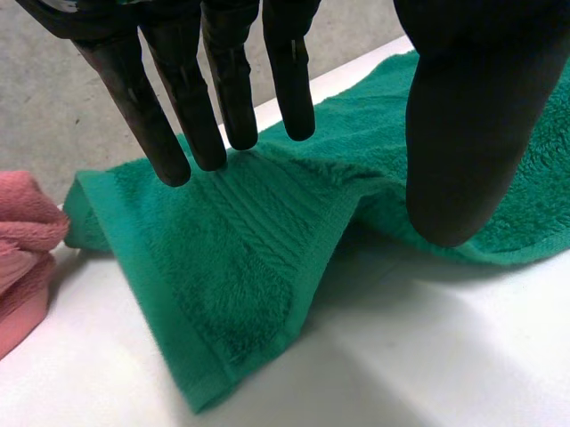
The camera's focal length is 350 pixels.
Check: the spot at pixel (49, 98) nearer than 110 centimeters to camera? yes
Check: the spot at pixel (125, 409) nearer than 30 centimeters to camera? yes
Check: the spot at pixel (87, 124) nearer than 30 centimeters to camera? no
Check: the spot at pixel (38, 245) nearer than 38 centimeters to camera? yes
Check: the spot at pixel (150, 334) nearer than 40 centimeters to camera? yes
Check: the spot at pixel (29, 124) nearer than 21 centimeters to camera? no
